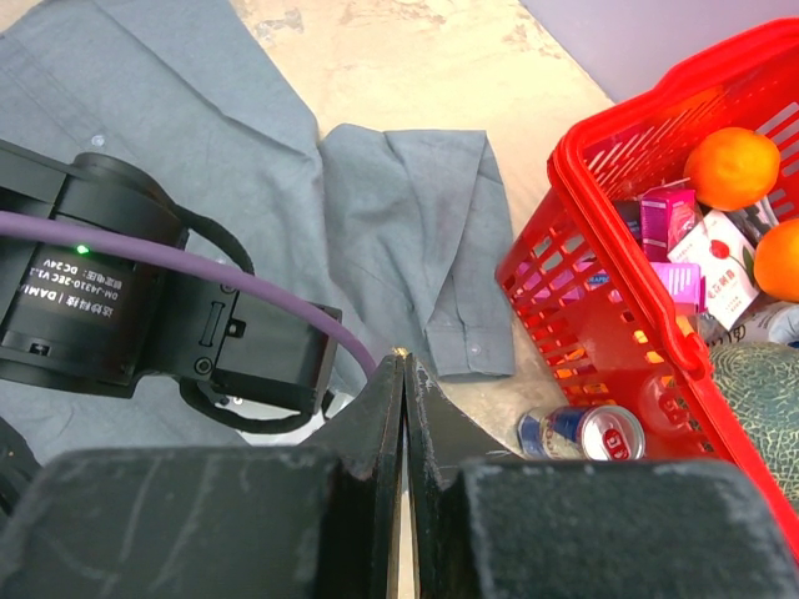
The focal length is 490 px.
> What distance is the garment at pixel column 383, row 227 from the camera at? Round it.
Close to 0.49 m.
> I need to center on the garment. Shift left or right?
For the garment, it's left.
